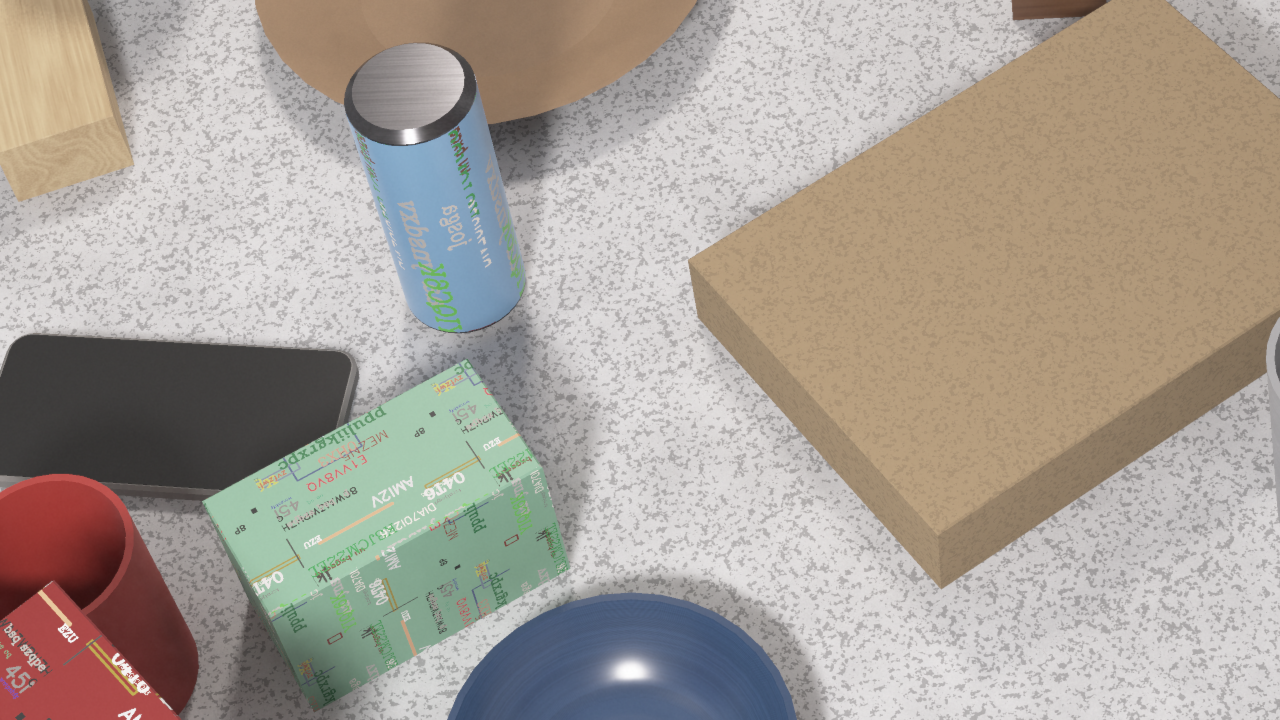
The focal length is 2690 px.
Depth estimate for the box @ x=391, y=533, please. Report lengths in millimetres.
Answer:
Estimated at 1009 mm.
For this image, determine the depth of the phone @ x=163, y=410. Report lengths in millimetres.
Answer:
Roughly 1140 mm.
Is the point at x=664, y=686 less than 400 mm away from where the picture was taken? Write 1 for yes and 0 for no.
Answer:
0
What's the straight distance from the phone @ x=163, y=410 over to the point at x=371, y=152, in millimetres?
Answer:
Looks like 162 mm.
